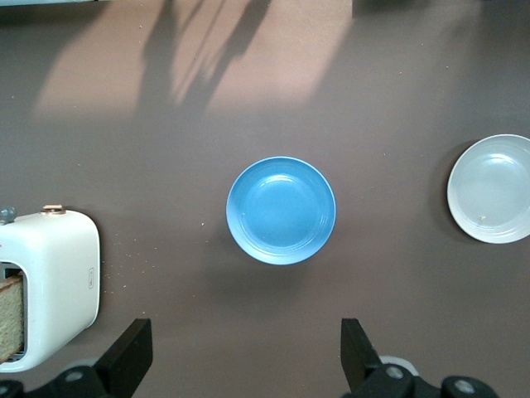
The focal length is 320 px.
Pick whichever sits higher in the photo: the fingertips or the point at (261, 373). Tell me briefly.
In the photo, the fingertips appear higher than the point at (261, 373).
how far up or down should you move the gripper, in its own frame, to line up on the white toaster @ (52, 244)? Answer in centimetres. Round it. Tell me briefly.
Move 3cm down.
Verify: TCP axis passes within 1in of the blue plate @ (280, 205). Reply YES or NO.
NO
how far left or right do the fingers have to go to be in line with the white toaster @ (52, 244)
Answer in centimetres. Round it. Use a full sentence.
Measured sideways from the fingers, the position of the white toaster @ (52, 244) is 32cm to the left.
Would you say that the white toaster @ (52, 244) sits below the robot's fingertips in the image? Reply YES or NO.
NO.
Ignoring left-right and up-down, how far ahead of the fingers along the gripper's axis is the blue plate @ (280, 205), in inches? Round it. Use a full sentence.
The forward distance from the fingertips along the gripper's pointing direction to the blue plate @ (280, 205) is 17in.
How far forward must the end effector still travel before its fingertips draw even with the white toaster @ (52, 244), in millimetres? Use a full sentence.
The approach depth from the fingertips to the white toaster @ (52, 244) is about 314mm.
